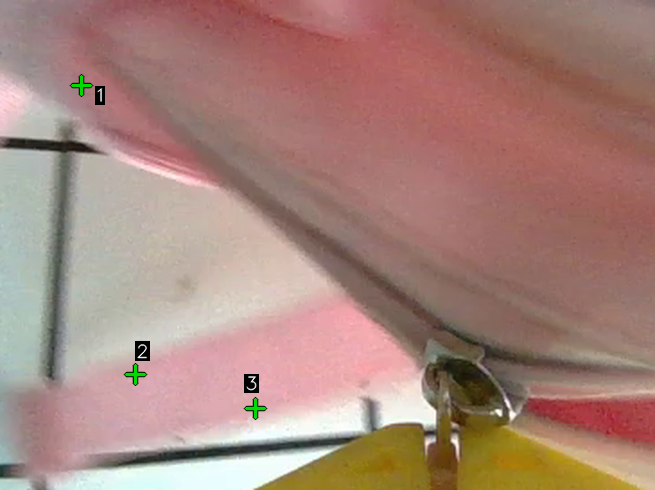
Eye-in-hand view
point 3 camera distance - 23.6 centimeters.
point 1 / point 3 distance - 11.3 centimeters.
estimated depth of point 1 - 21.8 centimeters.
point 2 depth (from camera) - 23.1 centimeters.
